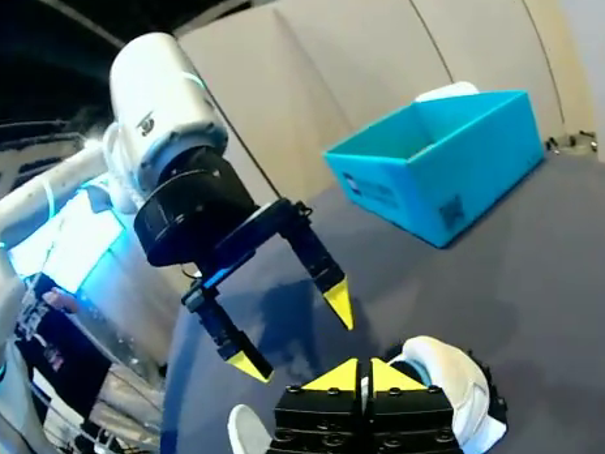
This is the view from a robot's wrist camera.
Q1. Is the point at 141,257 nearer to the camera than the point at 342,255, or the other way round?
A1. the point at 342,255

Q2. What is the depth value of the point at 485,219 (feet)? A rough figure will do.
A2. 1 foot

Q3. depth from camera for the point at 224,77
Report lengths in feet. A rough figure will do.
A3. 5 feet

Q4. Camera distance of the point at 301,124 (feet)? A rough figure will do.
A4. 5 feet

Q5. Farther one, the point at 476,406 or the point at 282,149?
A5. the point at 282,149

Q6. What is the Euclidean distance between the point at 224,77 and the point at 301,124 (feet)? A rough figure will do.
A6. 2 feet

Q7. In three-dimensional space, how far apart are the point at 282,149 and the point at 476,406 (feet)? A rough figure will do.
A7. 5 feet

